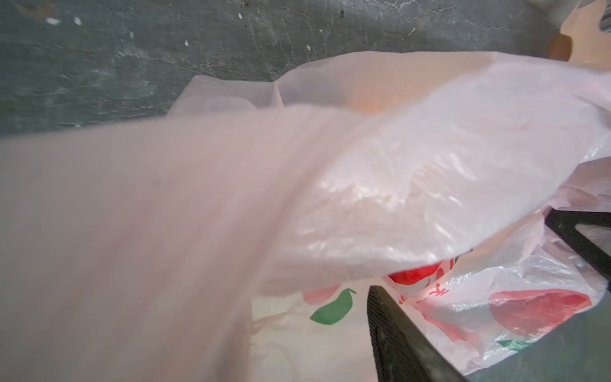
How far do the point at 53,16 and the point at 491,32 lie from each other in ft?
1.834

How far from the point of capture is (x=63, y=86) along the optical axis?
0.157 metres

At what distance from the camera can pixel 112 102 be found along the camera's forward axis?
0.167m

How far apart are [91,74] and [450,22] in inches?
17.42

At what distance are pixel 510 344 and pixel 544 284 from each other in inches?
2.29

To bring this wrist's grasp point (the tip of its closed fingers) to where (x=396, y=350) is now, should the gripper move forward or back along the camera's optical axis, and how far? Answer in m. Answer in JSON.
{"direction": "back", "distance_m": 0.031}

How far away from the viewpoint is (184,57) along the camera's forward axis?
187mm

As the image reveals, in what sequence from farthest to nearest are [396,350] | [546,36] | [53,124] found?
[546,36] > [53,124] > [396,350]

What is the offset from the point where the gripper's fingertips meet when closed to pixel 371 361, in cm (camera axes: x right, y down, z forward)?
(5.7, 9.2, 8.8)

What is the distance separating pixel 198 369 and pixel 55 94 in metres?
0.206

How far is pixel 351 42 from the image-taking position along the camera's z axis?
0.831 feet

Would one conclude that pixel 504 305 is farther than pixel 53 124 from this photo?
Yes

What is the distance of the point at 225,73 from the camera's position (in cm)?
19.9

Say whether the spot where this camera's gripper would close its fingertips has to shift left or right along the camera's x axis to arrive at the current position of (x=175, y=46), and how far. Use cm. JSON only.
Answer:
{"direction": "left", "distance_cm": 11.2}

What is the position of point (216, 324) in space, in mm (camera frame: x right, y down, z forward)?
(-33, 50, 80)

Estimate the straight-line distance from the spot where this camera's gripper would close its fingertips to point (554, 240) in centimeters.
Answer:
18.8

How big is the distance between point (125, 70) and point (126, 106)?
0.090ft

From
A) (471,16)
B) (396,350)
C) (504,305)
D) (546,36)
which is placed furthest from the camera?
(546,36)

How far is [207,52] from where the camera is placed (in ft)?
0.638

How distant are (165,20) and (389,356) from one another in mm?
260

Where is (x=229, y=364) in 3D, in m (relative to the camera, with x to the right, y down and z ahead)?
(-0.057, 0.127, 0.159)

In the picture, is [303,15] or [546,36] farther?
[546,36]

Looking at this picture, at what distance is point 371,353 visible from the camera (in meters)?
0.182

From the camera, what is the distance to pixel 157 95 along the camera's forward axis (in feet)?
0.585

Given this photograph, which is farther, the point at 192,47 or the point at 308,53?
the point at 308,53

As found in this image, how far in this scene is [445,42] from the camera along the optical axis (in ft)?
1.039

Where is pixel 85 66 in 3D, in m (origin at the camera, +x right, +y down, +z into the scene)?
(-0.167, -0.082, 0.162)
